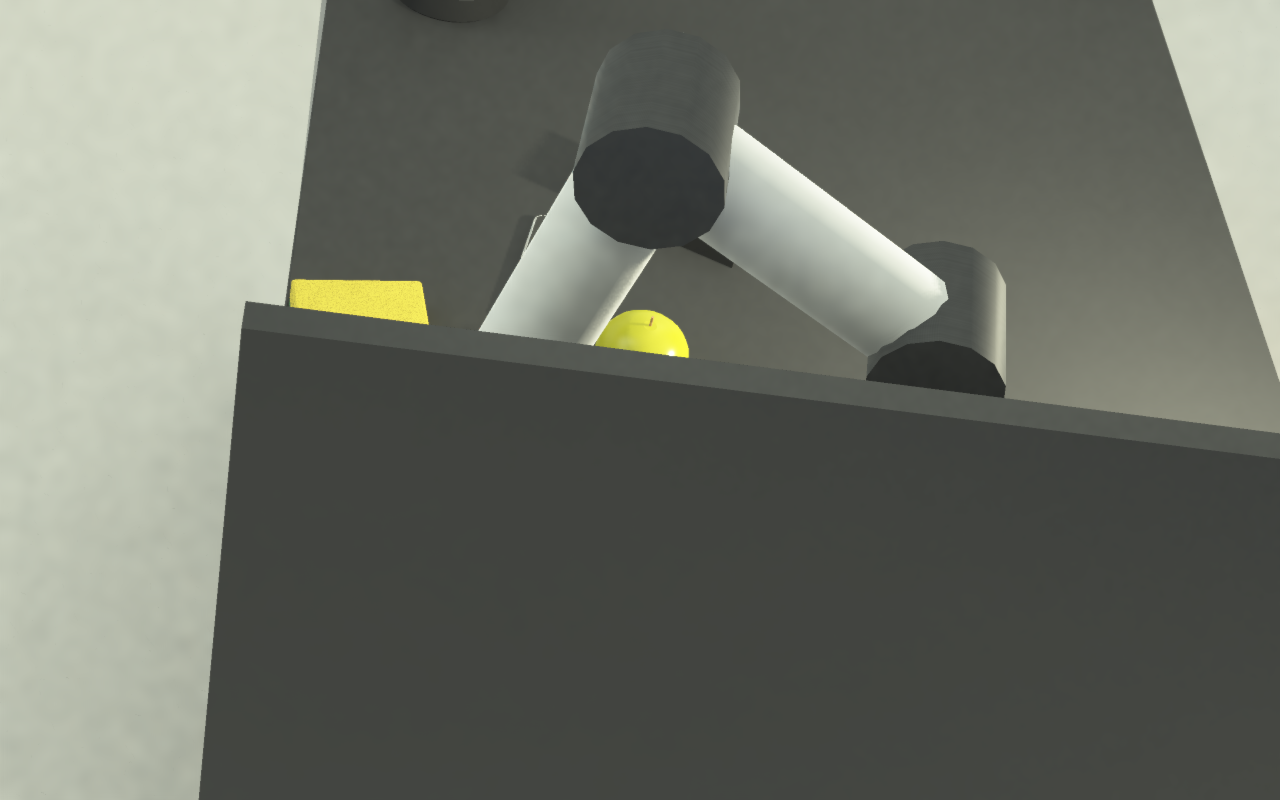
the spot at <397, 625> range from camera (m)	1.22
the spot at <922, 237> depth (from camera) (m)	2.03
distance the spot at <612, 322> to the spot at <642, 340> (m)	0.04
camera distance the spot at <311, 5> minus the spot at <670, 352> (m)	1.63
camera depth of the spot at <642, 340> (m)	1.74
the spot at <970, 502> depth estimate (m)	1.15
